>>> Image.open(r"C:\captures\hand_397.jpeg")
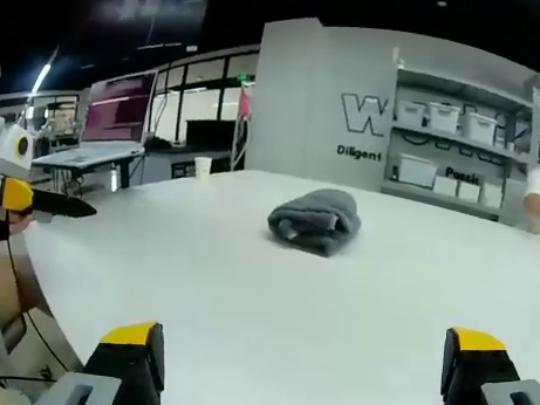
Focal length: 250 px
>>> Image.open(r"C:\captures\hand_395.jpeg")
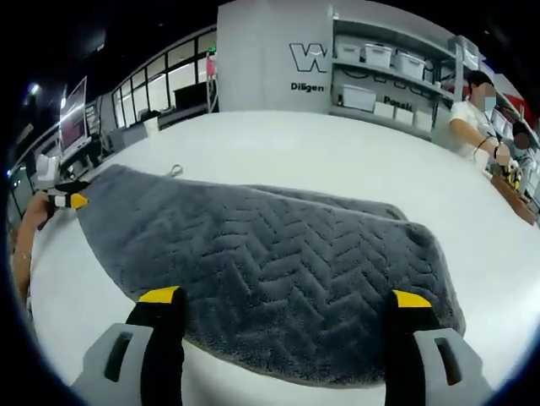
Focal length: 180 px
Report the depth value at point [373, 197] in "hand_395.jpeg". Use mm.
216 millimeters.
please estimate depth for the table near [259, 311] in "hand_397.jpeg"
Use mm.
251 millimeters.
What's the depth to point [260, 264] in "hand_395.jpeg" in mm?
132 millimeters.
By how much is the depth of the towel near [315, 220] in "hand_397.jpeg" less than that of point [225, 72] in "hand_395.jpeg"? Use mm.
1566 millimeters.
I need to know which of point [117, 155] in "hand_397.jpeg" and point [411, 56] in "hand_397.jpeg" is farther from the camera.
Point [411, 56] in "hand_397.jpeg".
